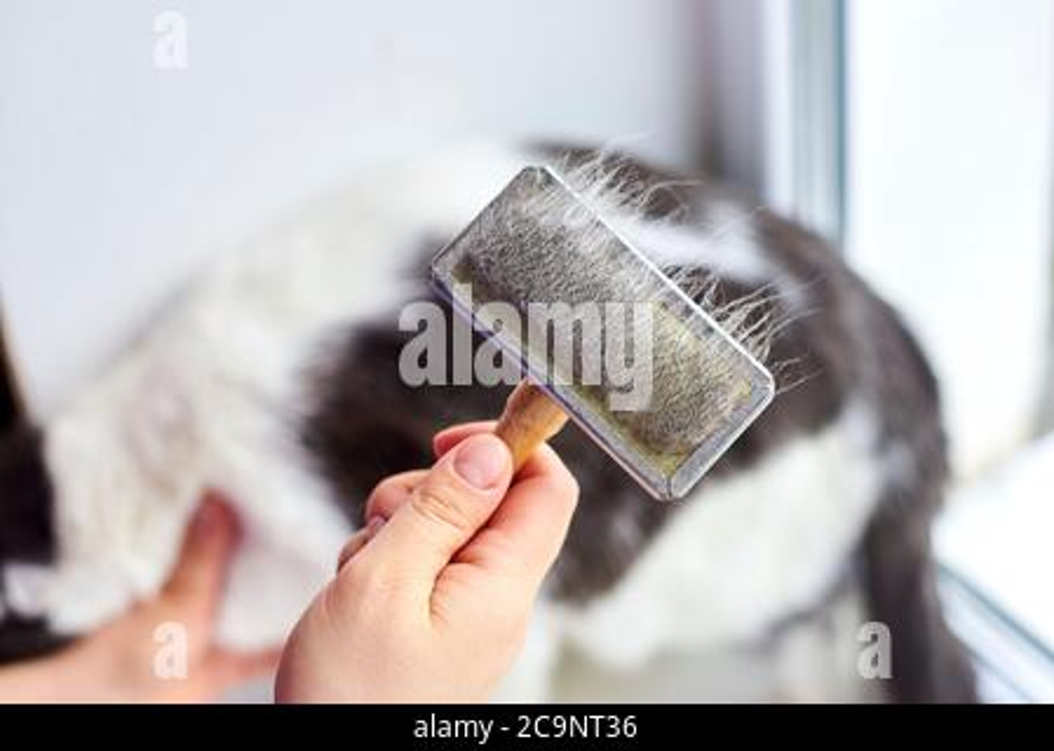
**Question:** How far does the pet grooming brush lie from the point of view of this shot?
**Answer:** 491 mm

**Question:** Guess how far the spot at x=832, y=332 is from the lens.
**Answer:** 644 mm

**Question:** the depth at the spot at x=538, y=362?
**Answer:** 479 mm

**Question:** If I'm looking through this camera, how far away is the spot at x=583, y=240?
**Answer:** 491 mm

**Question:** Say the depth of the spot at x=484, y=454.
**Answer:** 485 mm

**Question:** Now find how far the pet grooming brush at x=611, y=294 is from the spot at x=538, y=362.
**Answer:** 32 mm

